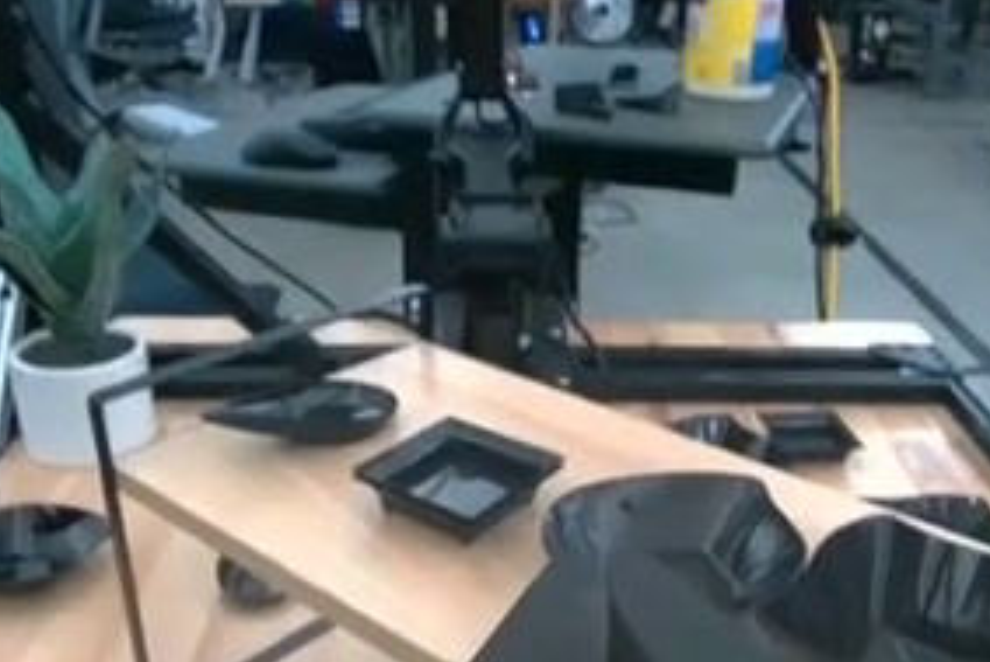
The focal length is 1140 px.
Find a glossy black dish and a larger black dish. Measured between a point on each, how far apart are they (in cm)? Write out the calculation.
Glossy black dish: pixel (935, 628), depth ≈ 36.8 cm
Larger black dish: pixel (701, 520), depth ≈ 40.3 cm
Gap across the image ≈ 7.7 cm
Depth gap = 40.3 - 36.8 = 3.5 cm
Total distance = √(gap across the image² + depth gap²) = √(7.7² + 3.5²) = 8.5 cm
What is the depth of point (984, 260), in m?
3.814
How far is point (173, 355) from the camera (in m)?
0.942
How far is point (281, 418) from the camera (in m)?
0.500
